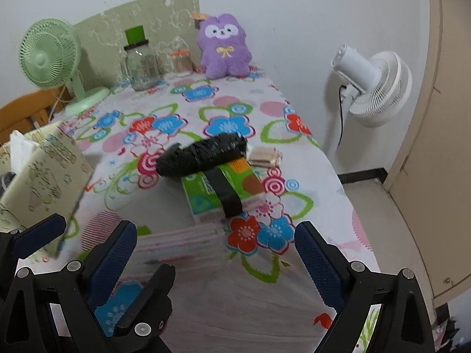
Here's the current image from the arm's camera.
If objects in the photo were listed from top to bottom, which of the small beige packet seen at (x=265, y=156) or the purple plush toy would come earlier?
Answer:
the purple plush toy
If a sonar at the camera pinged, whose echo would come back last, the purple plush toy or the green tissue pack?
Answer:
the purple plush toy
